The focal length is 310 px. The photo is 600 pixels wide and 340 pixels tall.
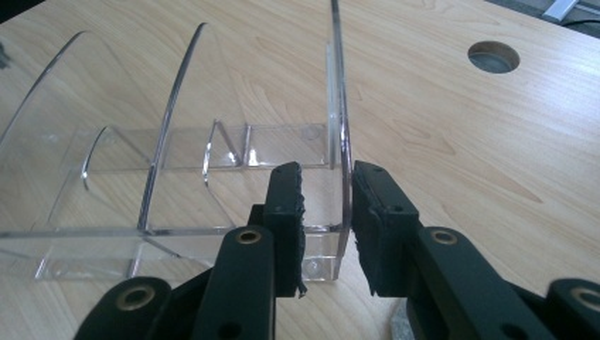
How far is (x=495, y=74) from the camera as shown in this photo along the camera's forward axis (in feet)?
1.008

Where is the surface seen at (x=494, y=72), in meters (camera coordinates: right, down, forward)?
(0.202, -0.100, 0.315)

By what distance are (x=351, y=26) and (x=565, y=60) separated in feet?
0.730

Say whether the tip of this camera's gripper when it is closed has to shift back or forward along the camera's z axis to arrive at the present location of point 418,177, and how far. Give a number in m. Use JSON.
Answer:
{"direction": "forward", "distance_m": 0.146}

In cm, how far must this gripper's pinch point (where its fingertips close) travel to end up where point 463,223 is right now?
17.4

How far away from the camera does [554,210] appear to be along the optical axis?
0.235 metres

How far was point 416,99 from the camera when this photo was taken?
29.9 cm

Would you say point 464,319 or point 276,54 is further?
point 276,54

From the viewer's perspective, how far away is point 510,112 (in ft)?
0.930

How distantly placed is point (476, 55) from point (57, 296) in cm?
44.7

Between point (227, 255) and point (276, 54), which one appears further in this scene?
point (276, 54)

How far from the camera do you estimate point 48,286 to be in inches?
9.37

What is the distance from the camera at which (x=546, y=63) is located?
1.016 feet

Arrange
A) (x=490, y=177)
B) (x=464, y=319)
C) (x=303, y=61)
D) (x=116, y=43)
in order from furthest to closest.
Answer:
(x=116, y=43) > (x=303, y=61) > (x=490, y=177) > (x=464, y=319)

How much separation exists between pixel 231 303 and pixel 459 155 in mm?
263

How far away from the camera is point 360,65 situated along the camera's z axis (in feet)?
1.079

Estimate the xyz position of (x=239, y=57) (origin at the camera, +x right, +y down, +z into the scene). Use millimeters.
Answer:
(-68, -128, 352)

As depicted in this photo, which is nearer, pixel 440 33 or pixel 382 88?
pixel 382 88

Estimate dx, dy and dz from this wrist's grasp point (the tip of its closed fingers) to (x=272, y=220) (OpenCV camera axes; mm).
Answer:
(-16, 6, -35)

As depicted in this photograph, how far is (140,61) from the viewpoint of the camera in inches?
14.28

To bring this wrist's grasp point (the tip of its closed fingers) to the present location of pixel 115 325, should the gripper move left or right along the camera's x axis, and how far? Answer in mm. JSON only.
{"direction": "left", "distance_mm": 39}

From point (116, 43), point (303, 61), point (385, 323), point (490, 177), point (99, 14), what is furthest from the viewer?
point (99, 14)

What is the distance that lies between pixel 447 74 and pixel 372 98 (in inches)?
3.30

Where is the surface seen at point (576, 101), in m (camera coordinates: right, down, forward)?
(0.257, -0.063, 0.283)

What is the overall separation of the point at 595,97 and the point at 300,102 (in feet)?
0.900

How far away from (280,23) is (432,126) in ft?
0.731

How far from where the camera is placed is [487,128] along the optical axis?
0.277 meters
